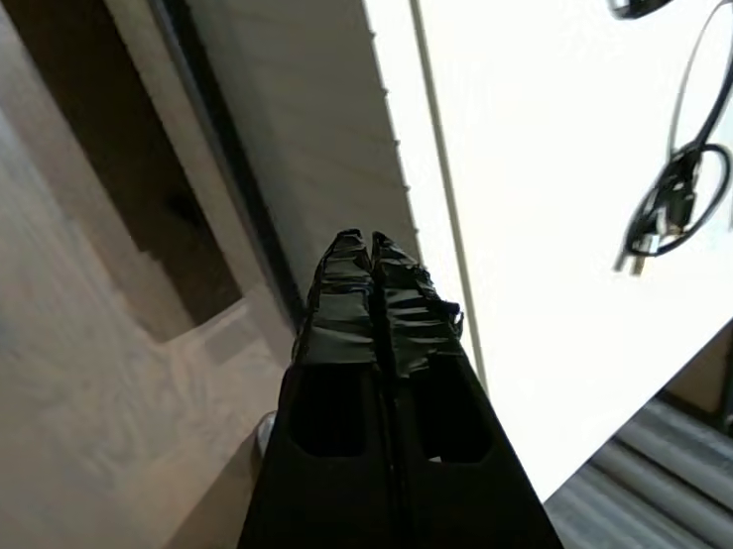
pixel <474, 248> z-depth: 0.303 meters
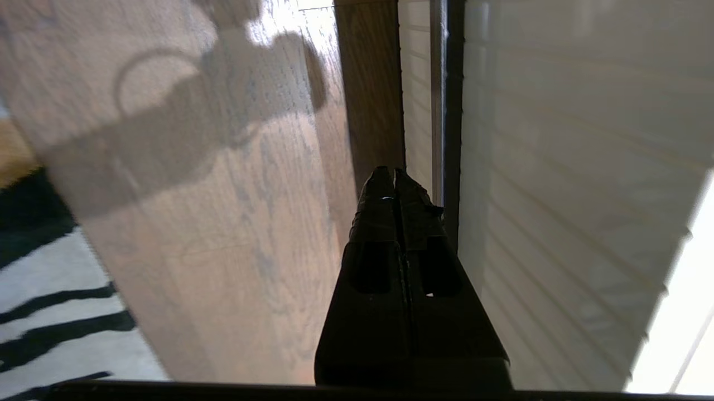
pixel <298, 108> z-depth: 0.477 meters
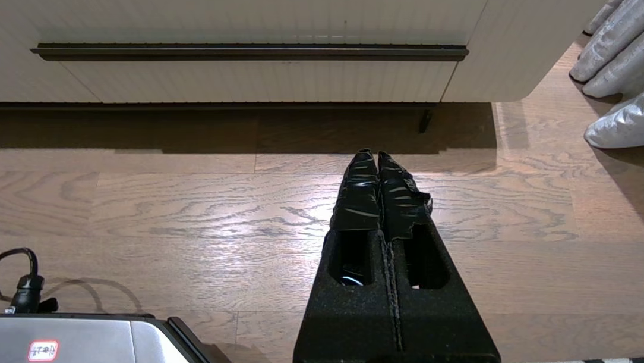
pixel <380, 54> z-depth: 0.533 meters
